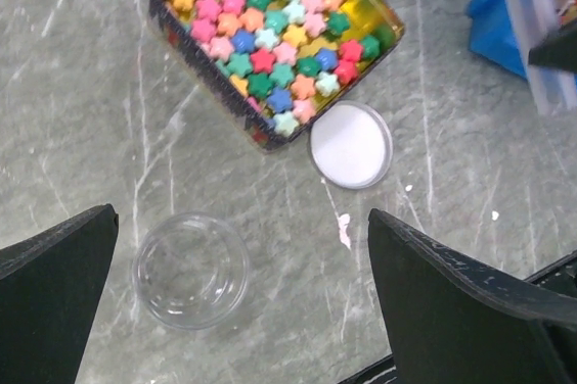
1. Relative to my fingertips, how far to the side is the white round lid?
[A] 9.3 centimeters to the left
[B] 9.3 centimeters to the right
B
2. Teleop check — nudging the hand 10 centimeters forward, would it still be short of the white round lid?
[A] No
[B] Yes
B
